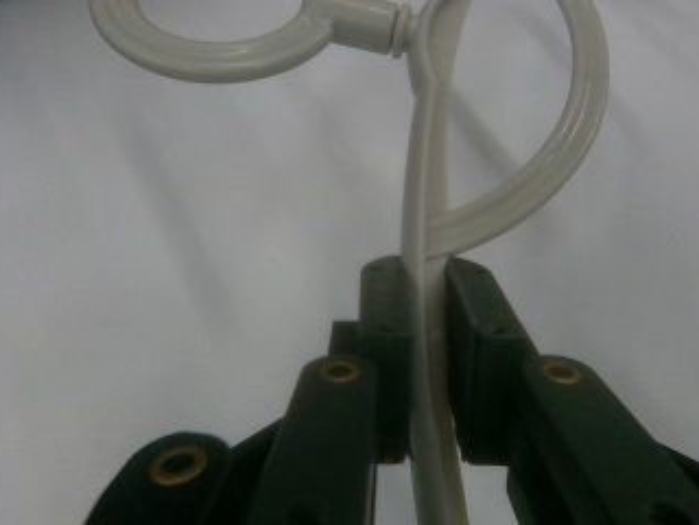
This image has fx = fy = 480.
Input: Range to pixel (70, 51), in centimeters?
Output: 22.9 cm
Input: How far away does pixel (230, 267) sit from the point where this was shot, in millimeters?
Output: 182 mm
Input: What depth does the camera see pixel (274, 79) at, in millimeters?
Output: 213 mm
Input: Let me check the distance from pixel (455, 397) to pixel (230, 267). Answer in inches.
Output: 4.8 in
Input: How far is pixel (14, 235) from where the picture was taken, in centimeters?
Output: 19.5 cm
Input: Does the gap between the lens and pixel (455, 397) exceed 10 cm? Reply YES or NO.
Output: NO
